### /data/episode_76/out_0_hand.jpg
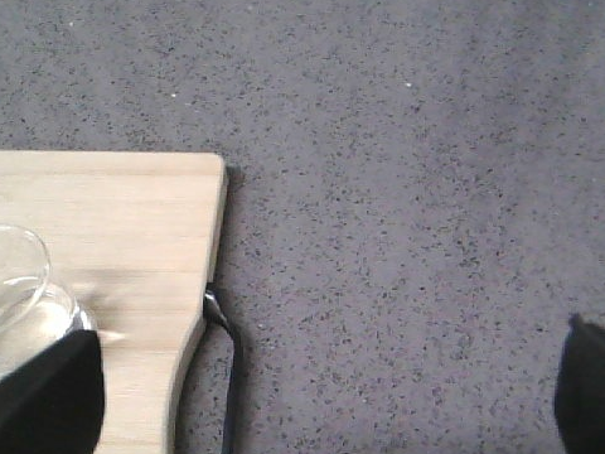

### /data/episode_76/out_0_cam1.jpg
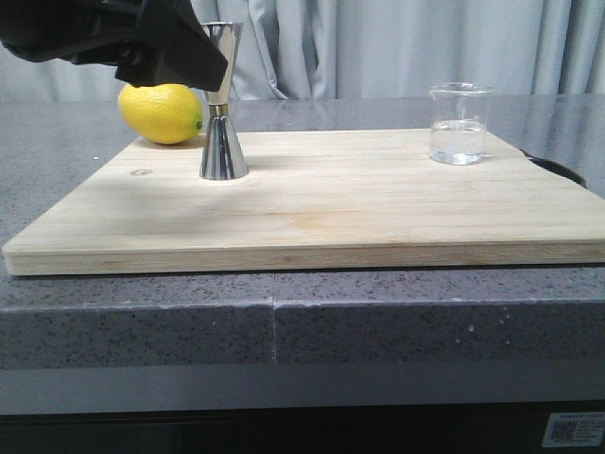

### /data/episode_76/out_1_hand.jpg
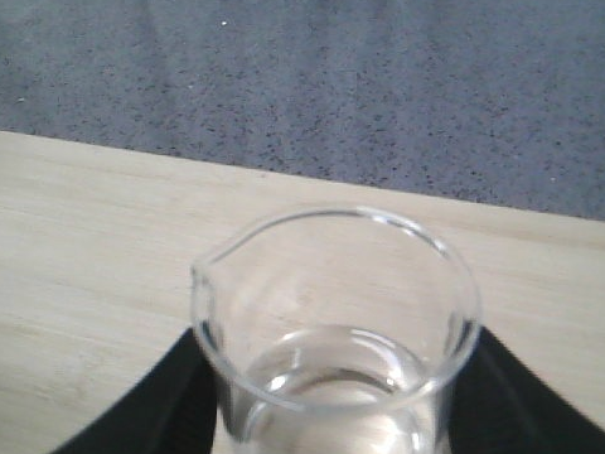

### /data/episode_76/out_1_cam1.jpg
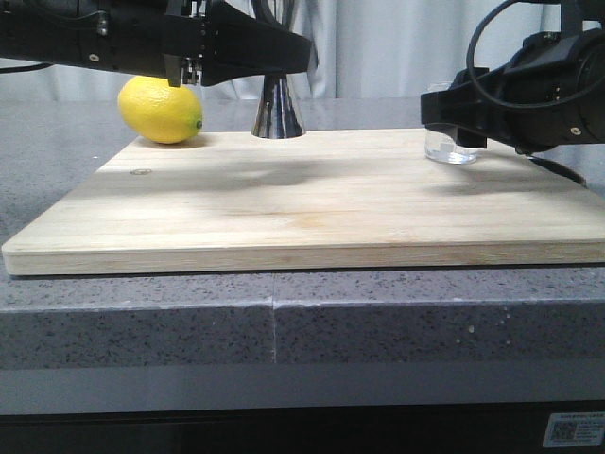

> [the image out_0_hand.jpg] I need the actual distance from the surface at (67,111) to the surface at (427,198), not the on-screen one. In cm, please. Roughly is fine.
23 cm
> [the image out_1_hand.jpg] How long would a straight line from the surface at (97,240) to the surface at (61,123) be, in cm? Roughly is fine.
14 cm
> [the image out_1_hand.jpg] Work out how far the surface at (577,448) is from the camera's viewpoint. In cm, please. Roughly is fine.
7 cm
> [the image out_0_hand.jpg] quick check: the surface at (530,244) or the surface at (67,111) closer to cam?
the surface at (530,244)
